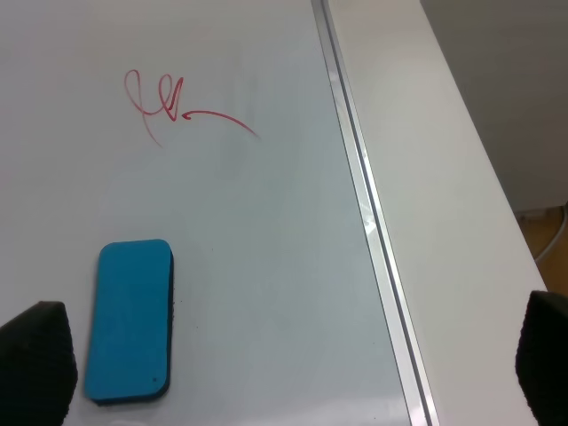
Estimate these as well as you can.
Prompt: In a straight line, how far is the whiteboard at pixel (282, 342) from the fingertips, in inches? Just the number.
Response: 10.8

